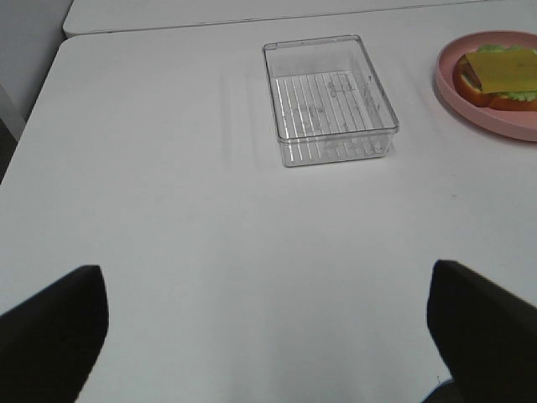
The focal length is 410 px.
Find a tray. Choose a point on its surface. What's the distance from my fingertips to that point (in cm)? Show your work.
Where the fingertips would meet: at (266, 292), depth ≈ 12.1 cm
Tray: at (331, 101), depth ≈ 55.6 cm
Forward = object depth - fingertip depth = 55.6 - 12.1 = 43.5 cm
Right of the fingertips ≈ 8.7 cm
Down from the fingertips ≈ -14.2 cm
Distance = sqrt(forward^2 + right^2 + down^2) = sqrt(43.5^2 + 8.7^2 + (-14.2)^2) = 46.6 cm
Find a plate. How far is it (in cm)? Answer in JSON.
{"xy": [495, 117], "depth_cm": 48.1}
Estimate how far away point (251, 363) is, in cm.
34.1
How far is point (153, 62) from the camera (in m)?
0.63
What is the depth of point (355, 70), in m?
0.58
